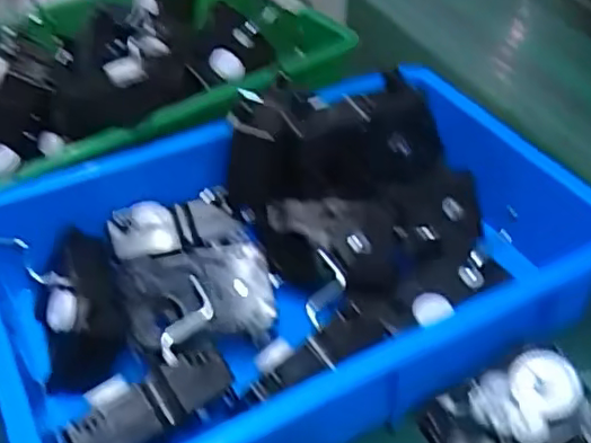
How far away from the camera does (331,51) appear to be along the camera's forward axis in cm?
68.7

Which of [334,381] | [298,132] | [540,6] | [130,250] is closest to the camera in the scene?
[334,381]

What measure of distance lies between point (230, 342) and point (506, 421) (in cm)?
19.2

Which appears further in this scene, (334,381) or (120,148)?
(120,148)

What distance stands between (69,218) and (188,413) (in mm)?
190

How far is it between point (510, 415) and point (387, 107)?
0.223 meters

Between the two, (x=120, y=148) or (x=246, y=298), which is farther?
(x=120, y=148)

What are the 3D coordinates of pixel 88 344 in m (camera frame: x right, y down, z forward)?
(-0.136, 0.082, 0.458)

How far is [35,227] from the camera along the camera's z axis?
525mm

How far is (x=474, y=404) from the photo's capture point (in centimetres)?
44.0

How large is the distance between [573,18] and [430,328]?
692mm

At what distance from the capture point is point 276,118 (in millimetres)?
484

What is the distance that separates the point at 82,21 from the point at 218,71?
0.162 meters

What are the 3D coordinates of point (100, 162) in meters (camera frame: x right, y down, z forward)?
(-0.152, -0.046, 0.546)

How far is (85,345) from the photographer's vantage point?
1.509ft

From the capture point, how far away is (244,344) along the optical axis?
1.584 ft

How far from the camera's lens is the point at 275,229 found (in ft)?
1.726

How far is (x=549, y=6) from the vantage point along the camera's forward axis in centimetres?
97.5

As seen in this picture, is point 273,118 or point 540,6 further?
point 540,6

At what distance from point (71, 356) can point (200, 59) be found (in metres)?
0.320

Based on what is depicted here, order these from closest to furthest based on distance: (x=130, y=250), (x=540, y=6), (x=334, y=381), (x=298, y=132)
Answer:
1. (x=334, y=381)
2. (x=298, y=132)
3. (x=130, y=250)
4. (x=540, y=6)

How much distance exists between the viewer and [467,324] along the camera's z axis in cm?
40.7

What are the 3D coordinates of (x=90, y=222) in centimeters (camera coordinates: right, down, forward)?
(-15.4, 0.1, 52.8)
